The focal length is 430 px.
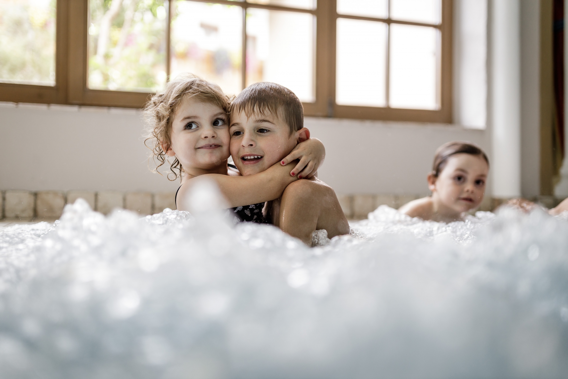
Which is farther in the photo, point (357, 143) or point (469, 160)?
point (357, 143)

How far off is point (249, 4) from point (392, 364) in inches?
92.8

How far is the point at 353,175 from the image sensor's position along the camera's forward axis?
8.04 feet

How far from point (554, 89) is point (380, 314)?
2.76 m

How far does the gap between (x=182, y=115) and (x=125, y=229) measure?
2.40 feet

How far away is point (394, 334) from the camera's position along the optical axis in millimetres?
397

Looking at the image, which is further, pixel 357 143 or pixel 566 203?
pixel 357 143

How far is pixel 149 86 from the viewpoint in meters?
3.44

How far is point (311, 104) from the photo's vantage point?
2.53m

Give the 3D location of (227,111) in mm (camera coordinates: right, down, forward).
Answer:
(-165, -227, 1259)

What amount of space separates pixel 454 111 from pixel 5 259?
268 cm

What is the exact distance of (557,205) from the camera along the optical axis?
248cm

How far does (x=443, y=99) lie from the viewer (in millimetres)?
2771

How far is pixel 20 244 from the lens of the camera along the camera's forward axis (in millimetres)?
906

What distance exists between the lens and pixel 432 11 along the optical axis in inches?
111

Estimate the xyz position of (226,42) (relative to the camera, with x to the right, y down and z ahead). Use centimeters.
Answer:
(-52, -132, 386)

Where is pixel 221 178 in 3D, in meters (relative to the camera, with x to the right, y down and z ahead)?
(-0.16, -0.03, 1.13)

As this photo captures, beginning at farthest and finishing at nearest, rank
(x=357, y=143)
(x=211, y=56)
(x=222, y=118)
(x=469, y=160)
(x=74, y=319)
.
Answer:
(x=211, y=56) → (x=357, y=143) → (x=469, y=160) → (x=222, y=118) → (x=74, y=319)

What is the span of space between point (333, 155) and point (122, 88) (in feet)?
3.95

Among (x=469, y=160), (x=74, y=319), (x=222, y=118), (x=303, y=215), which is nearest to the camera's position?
(x=74, y=319)

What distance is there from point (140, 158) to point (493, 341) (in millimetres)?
1992

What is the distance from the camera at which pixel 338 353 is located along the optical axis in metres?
0.38

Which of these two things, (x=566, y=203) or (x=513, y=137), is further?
(x=513, y=137)
